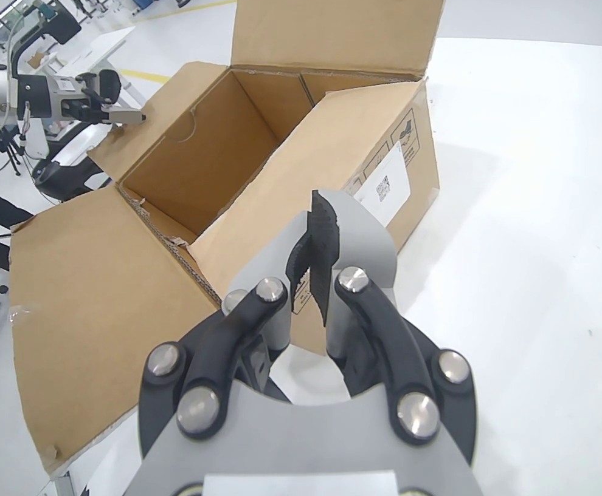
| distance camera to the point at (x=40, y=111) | 37 centimeters |
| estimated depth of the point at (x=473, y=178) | 32 centimeters |
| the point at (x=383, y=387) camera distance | 7 centimeters |
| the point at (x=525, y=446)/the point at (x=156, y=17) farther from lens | The point at (x=156, y=17) |
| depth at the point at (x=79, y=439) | 17 centimeters |
